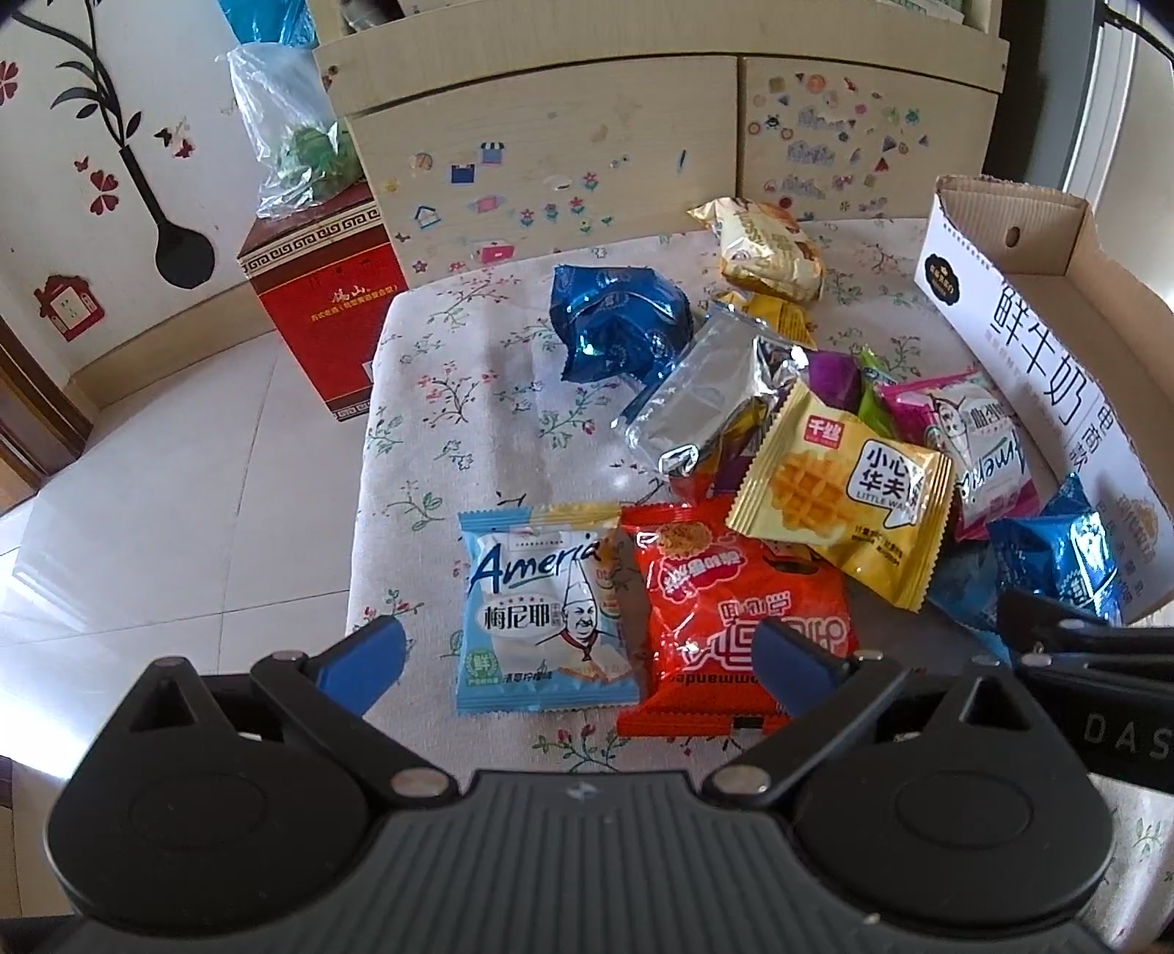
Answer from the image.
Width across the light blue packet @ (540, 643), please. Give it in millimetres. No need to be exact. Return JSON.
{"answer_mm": 62}
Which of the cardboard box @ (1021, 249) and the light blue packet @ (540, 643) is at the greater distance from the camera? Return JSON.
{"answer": "cardboard box"}
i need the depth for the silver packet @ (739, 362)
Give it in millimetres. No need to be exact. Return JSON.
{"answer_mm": 215}
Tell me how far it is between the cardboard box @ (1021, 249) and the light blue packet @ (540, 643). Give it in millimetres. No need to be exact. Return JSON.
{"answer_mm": 445}
